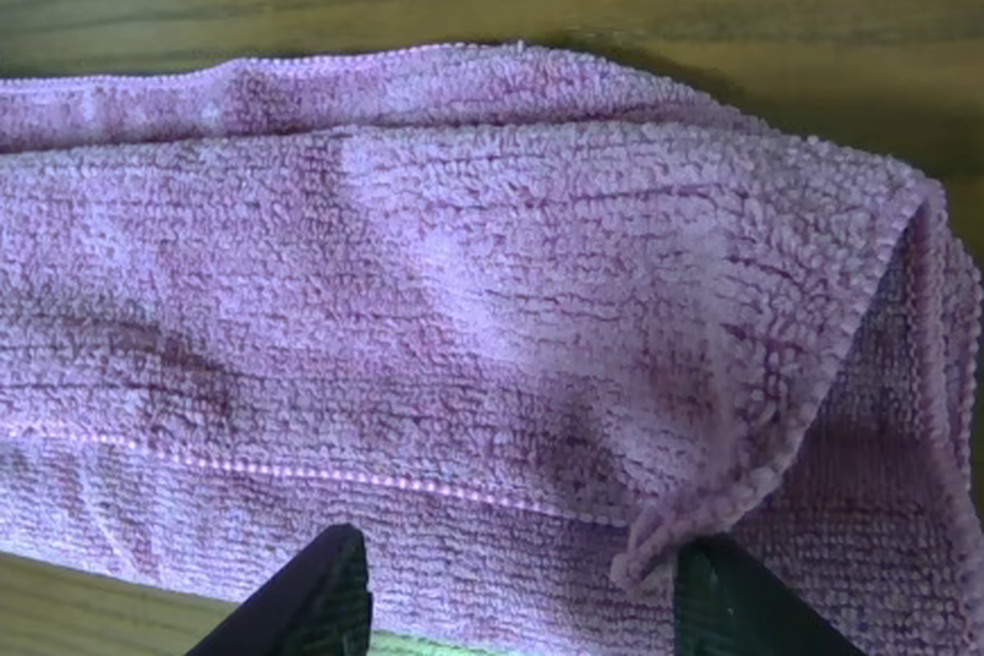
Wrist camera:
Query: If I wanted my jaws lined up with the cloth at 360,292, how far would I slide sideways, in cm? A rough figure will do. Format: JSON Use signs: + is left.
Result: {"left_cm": 3}
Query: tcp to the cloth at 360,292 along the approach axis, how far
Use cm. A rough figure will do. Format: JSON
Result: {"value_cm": 6}
